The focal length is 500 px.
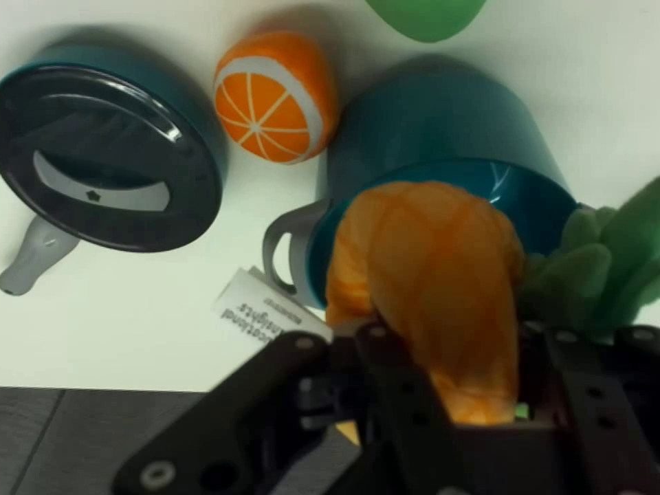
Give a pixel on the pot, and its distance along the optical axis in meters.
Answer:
(444, 124), 0.189 meters

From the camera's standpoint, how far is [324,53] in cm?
22.5

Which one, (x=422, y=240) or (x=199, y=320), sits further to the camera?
(x=199, y=320)

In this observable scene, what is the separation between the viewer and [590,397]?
0.314 feet

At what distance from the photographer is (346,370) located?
108 mm

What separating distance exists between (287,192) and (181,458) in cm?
20.9

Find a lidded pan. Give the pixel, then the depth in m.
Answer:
(106, 151), 0.230 m

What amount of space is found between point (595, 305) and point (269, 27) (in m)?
0.17

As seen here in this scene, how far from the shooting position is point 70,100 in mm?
214

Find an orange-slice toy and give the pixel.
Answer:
(271, 96)

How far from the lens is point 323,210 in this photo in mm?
185

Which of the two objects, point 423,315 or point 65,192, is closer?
point 423,315

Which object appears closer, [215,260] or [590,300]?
[590,300]

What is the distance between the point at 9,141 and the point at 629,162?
30.4cm

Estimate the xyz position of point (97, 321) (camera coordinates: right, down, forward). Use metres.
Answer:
(-0.178, 0.056, 0.382)

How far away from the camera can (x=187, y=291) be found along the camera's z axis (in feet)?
1.16

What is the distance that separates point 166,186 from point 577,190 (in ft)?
0.71

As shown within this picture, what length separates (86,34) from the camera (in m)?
0.23

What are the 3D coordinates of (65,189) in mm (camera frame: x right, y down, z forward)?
(-126, -28, 239)

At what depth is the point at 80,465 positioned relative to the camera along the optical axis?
65.3 centimetres
